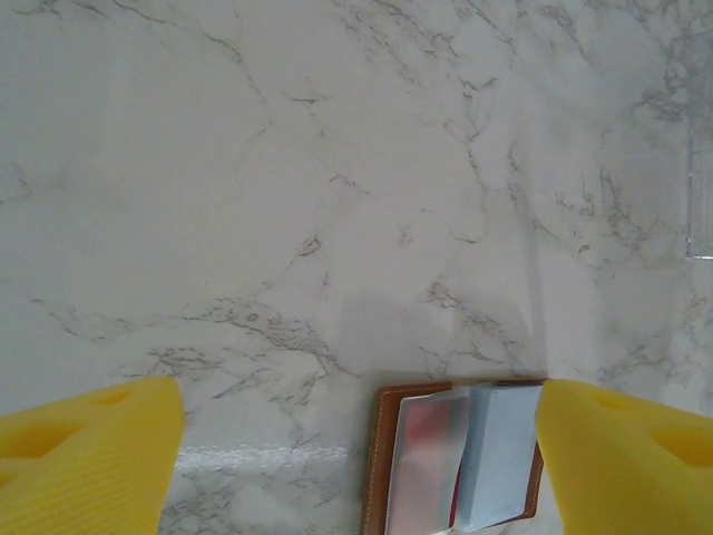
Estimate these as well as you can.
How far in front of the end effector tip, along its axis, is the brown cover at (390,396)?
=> approx. 10.8 cm
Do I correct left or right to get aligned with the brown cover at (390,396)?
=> right
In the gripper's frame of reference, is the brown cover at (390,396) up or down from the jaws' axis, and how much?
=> down: 11.0 cm
